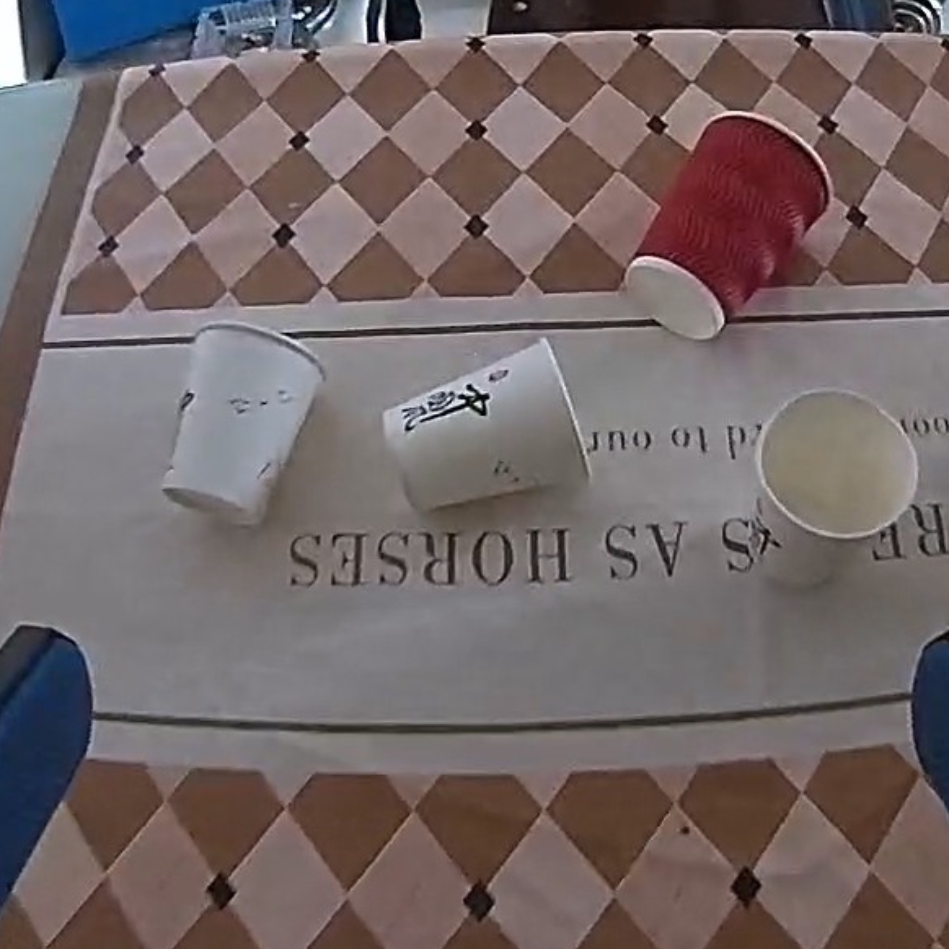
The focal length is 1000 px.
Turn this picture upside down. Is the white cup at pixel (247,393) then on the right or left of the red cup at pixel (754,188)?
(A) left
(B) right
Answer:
B
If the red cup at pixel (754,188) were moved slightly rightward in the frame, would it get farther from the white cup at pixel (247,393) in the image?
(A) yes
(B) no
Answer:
A
